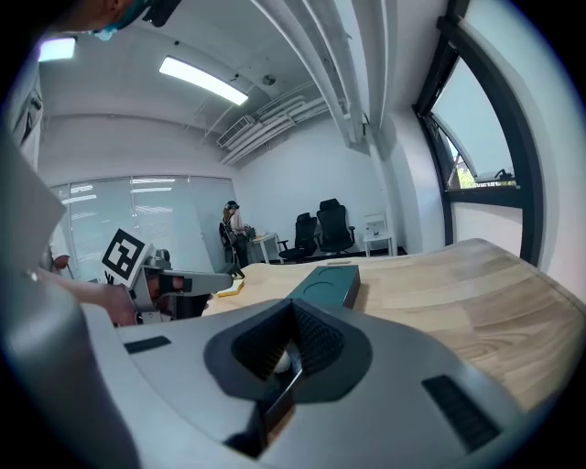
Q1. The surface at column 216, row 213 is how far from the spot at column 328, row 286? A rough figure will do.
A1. About 3.1 metres

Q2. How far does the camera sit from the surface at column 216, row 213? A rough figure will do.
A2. About 2.9 metres

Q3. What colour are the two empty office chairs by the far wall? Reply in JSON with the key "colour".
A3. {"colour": "black"}

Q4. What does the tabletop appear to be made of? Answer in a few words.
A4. Light-coloured wood

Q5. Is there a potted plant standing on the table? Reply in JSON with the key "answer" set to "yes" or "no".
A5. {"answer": "no"}

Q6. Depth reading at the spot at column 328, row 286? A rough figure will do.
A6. About 0.3 metres

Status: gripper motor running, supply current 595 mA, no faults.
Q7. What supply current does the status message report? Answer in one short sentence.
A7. The reported supply current is 595 mA.

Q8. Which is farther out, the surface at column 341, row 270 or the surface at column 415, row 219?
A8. The surface at column 415, row 219

